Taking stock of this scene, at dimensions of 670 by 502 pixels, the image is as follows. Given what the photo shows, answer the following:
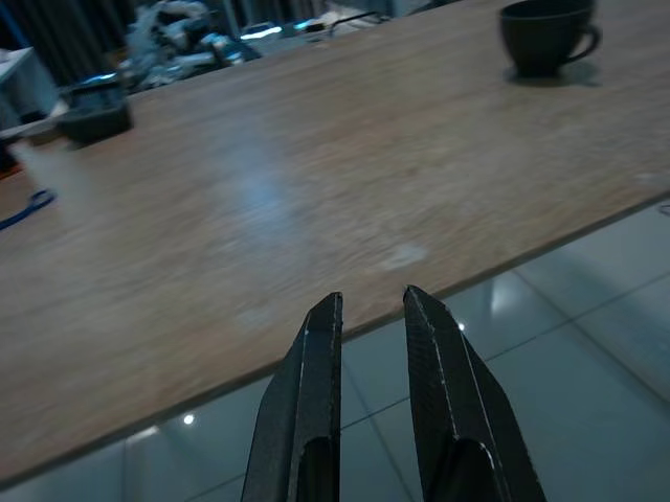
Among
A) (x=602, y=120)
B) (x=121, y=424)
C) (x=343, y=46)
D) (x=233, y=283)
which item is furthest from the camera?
(x=343, y=46)

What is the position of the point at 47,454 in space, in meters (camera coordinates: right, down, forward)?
(-0.147, 0.103, 0.214)

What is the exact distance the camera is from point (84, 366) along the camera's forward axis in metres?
0.257

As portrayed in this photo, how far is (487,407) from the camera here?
6.9cm

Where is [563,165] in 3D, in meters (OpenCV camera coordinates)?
(0.175, -0.066, 0.335)

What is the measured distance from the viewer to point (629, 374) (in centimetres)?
90.2

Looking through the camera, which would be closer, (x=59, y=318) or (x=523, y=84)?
(x=59, y=318)

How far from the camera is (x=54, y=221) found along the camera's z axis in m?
0.421

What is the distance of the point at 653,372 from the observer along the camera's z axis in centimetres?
89.7

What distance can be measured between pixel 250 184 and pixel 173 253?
106 mm

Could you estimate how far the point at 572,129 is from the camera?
379 mm

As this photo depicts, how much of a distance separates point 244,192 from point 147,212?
9.4cm

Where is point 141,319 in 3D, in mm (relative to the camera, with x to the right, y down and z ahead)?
(-130, 46, 281)

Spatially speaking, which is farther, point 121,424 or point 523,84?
point 523,84

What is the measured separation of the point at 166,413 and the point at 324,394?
0.188m

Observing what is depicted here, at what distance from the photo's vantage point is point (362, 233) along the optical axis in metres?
0.314

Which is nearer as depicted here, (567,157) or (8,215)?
(567,157)

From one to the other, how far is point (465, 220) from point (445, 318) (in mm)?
230

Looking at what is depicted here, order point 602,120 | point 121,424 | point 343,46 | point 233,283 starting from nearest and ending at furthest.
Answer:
point 121,424 → point 233,283 → point 602,120 → point 343,46

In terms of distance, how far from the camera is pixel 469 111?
0.446m

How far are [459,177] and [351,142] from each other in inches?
5.21

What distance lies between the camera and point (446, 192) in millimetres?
338

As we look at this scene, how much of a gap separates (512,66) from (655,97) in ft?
0.555
